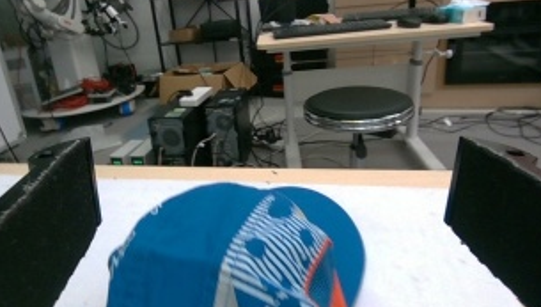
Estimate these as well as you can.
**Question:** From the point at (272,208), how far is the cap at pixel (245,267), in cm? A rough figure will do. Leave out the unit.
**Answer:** 5

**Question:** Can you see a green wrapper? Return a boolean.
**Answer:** False

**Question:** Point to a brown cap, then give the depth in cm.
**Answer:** Not in the image

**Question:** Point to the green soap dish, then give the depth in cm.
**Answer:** Green soap dish not visible

